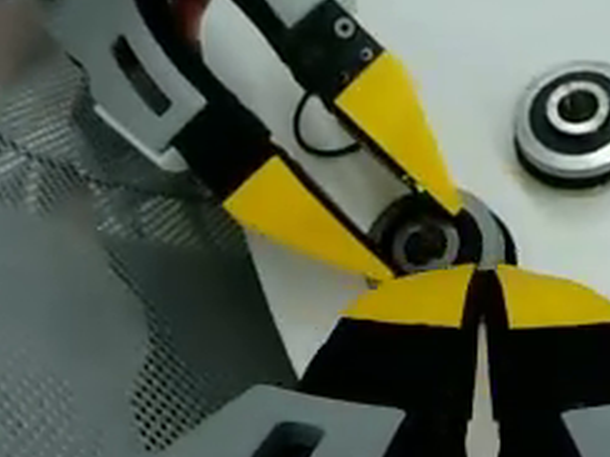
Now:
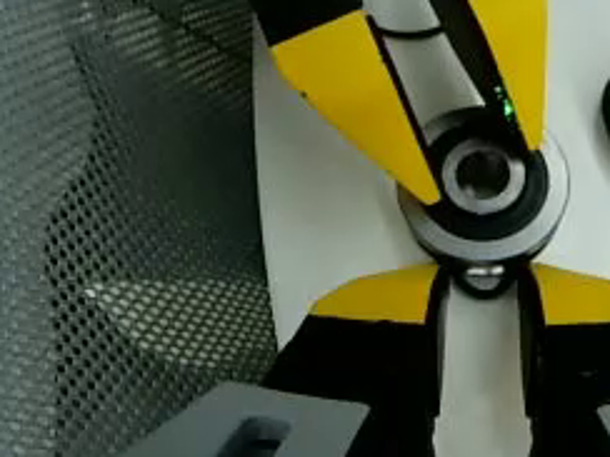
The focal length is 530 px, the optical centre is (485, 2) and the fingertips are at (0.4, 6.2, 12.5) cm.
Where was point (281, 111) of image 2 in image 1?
[263, 248]
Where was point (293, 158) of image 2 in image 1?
[291, 283]
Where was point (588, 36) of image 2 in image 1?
[483, 98]
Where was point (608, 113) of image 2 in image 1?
[521, 156]
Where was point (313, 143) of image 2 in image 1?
[298, 267]
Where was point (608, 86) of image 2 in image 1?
[514, 133]
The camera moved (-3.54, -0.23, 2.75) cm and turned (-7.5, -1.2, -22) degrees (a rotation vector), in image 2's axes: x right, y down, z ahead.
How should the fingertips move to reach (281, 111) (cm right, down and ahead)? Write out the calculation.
Same point in image 1: (263, 248)
Lens distortion: too large to triangulate
Estimated depth ≈ 15.1 cm
Right of the camera ≈ -6.2 cm
Down from the camera ≈ 3.3 cm
From the fingertips = (right, down, depth) − fingertips = (-6.2, 3.3, 15.1) − (0.4, 6.2, 12.5) = (-6.6, -2.9, 2.6) cm
Between the fingers? no
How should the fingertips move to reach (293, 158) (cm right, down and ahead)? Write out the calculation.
Same point in image 1: (291, 283)
Lens distortion: too large to triangulate
Estimated depth ≈ 14.1 cm
Right of the camera ≈ -5.5 cm
Down from the camera ≈ 4.5 cm
From the fingertips = (right, down, depth) − fingertips = (-5.5, 4.5, 14.1) − (0.4, 6.2, 12.5) = (-5.9, -1.7, 1.6) cm
Between the fingers? no
